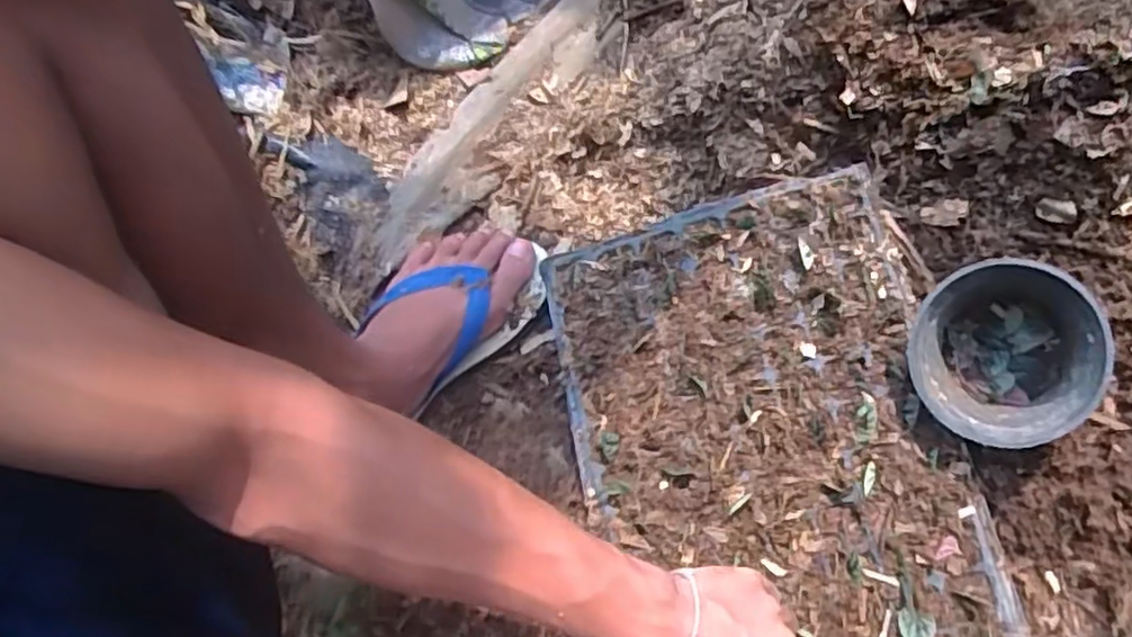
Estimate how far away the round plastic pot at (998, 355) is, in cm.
55.3
